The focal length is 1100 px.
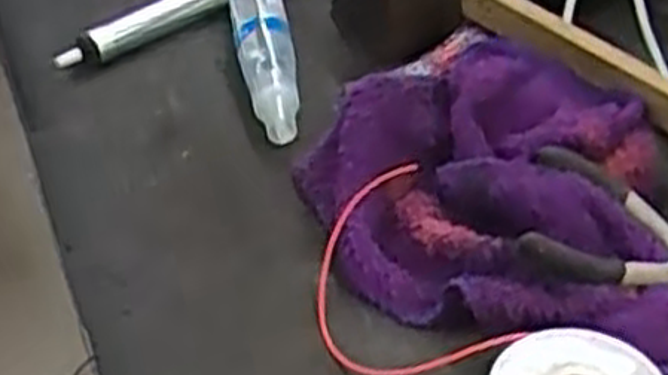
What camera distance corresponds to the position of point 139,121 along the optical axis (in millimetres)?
562

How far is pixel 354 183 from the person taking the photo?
479 millimetres

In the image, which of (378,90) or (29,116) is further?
(29,116)

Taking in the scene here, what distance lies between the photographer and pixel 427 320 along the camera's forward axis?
0.44m

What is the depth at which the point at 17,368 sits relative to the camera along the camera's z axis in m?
1.36

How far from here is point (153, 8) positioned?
60.6 cm

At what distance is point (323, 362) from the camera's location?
1.405 feet

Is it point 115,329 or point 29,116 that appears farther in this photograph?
point 29,116

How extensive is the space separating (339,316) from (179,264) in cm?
7.8

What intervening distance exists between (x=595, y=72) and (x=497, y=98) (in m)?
0.05

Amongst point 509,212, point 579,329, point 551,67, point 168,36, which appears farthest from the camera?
point 168,36

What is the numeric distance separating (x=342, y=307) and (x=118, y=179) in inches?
5.94

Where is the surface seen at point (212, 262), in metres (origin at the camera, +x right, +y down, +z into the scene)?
(-0.053, 0.033, 0.475)

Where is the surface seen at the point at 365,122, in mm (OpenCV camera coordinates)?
(14, -29, 494)

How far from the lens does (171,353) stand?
0.44 metres

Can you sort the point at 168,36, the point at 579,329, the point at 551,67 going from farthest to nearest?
the point at 168,36, the point at 551,67, the point at 579,329

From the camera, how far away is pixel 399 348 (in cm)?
43.3

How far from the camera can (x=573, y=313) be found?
42.4cm

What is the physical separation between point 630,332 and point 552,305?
3.0cm

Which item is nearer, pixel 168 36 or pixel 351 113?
pixel 351 113

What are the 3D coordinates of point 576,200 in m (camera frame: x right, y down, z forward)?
(0.099, 0.005, 0.461)
